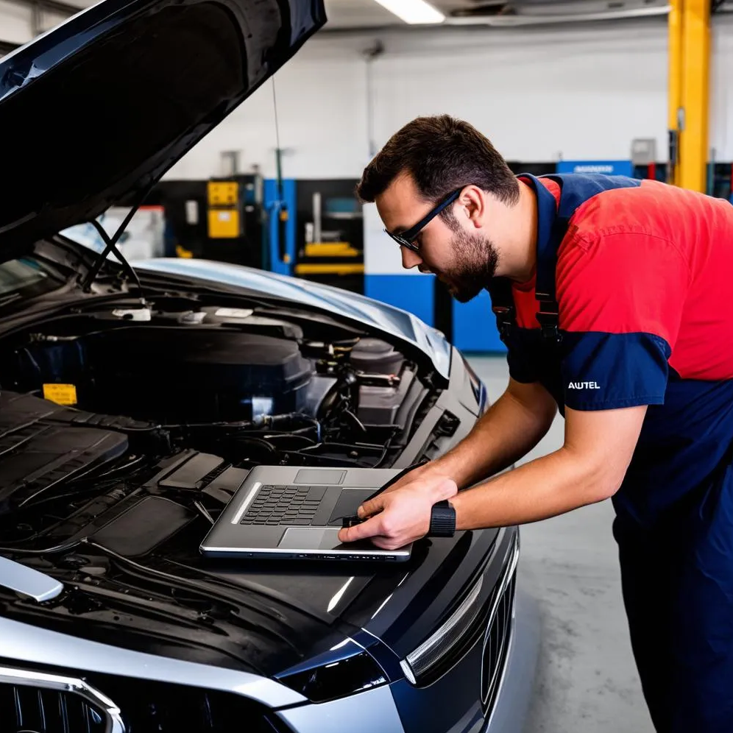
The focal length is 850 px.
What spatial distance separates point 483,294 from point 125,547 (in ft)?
16.5

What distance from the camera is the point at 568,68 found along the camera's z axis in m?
6.84

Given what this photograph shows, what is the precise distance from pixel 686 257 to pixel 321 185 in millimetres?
6039

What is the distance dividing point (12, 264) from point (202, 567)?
163cm

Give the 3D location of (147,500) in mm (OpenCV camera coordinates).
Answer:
(-391, 239, 1525)

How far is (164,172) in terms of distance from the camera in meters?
2.21

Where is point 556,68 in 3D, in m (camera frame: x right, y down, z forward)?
(1.53, -2.40, 6.86)

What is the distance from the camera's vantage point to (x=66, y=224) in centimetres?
209

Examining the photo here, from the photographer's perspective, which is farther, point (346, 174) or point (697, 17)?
point (346, 174)

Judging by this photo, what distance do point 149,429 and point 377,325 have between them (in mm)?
930

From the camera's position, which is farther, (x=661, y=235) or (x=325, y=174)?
(x=325, y=174)

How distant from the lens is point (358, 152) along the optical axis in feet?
24.5

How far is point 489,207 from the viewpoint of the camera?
4.19 feet

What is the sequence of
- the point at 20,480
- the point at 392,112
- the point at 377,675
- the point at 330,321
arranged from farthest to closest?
the point at 392,112
the point at 330,321
the point at 20,480
the point at 377,675

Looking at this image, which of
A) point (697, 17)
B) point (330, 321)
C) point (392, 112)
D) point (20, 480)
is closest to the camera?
point (20, 480)

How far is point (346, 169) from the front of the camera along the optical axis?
7.50 meters

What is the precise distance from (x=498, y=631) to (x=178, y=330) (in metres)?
1.17

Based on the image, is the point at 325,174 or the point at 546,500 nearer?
the point at 546,500

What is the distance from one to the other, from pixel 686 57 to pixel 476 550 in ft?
18.4

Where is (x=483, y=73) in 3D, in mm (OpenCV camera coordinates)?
(964, -2402, 7006)

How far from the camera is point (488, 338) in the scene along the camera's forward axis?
6.35 m

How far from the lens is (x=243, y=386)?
211cm

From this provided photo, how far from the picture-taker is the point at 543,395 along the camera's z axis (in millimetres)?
1609
